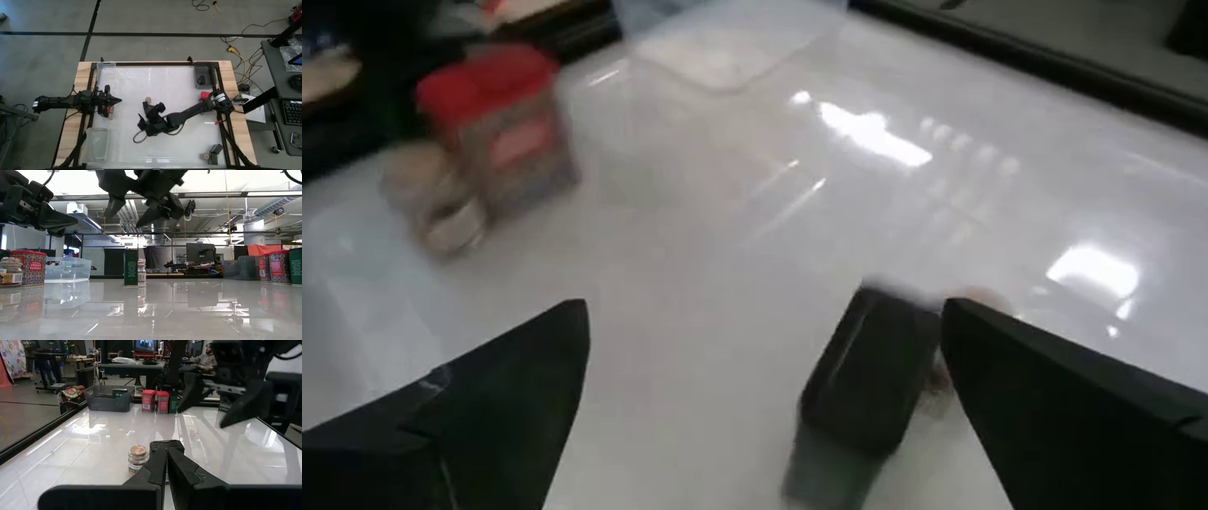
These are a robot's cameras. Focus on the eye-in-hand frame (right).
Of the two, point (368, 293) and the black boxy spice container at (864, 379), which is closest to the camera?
The black boxy spice container at (864, 379).

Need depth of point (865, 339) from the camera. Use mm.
Around 183 millimetres.

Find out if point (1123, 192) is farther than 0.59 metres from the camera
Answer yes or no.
No.

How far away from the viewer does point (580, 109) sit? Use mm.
Around 401 millimetres.

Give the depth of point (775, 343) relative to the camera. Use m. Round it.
Around 0.27 metres.

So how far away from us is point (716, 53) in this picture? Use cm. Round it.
Around 46 centimetres.

